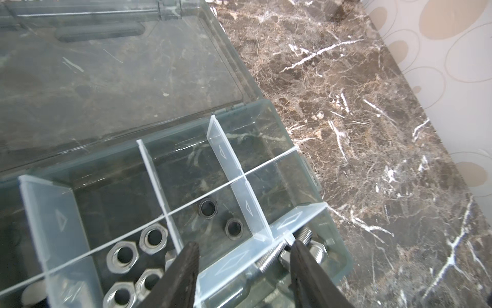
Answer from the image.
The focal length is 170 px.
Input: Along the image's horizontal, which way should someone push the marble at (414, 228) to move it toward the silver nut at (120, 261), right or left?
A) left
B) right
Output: A
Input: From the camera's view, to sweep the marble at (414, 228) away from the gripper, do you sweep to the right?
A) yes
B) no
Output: A
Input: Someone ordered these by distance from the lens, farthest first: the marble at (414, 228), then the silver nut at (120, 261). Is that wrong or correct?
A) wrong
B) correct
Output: B
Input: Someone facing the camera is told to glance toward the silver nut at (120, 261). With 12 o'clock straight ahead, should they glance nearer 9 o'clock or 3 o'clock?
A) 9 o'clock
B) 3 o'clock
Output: B
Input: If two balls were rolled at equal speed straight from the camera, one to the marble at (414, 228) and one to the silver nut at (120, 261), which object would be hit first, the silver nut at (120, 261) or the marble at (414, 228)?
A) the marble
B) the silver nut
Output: B
